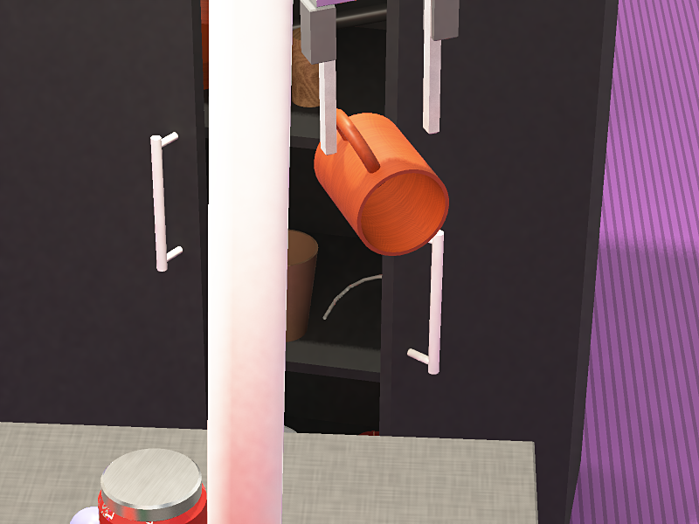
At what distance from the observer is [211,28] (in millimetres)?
973

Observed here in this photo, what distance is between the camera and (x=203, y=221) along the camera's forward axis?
210.4 cm

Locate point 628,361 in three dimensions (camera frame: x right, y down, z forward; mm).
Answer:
(415, 149, 2939)

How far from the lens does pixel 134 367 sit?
2.268 metres

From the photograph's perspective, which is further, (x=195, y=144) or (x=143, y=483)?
(x=195, y=144)

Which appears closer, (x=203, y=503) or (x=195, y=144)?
(x=203, y=503)

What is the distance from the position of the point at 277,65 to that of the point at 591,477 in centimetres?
180.3

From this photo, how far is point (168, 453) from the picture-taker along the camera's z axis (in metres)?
1.486

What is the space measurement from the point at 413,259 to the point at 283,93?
940mm

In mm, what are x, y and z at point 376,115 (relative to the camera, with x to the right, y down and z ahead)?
(19, -107, 1444)

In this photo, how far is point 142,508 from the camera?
56.32 inches

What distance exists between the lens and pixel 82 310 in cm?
228.2

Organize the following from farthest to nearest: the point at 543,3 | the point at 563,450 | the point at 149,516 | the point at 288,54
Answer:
1. the point at 563,450
2. the point at 543,3
3. the point at 149,516
4. the point at 288,54

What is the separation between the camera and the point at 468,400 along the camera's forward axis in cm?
209.4

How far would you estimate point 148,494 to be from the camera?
144.2 centimetres

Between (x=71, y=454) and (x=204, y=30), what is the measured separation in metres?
0.879

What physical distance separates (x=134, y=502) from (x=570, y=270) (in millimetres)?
859
